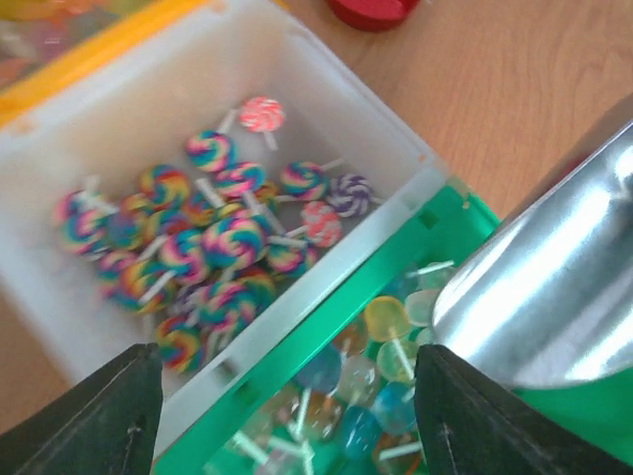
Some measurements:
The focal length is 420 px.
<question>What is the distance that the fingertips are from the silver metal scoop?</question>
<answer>About 8.6 centimetres.</answer>
